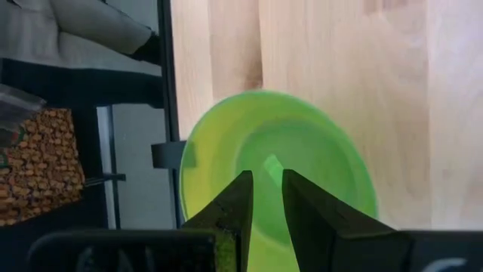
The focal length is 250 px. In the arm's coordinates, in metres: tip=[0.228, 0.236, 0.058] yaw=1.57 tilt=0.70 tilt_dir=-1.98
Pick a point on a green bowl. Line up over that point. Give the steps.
Green bowl: at (279, 151)
Where the gripper would land: (312, 160)
Gap right in the image ~ -0.022 m
Gap up in the image ~ 0.003 m
Image right, in the arm's axes = (cos(yaw), sin(yaw)) = (cos(1.57), sin(1.57)) = (0.001, 1.000)
Image up, in the arm's axes = (-sin(yaw), cos(yaw)) = (-1.000, 0.001)
Move = gap right * image right + gap up * image up = -0.022 * (0.001, 1.000) + 0.003 * (-1.000, 0.001) = (-0.003, -0.022) m
New position = tip + move = (0.228, 0.236) + (-0.003, -0.022) = (0.225, 0.214) m
Distance to move = sqrt((-0.003)**2 + (-0.022)**2) = 0.022 m
Lined up before the move (within 0.02 m)? 0.022 >= 0.02, so no
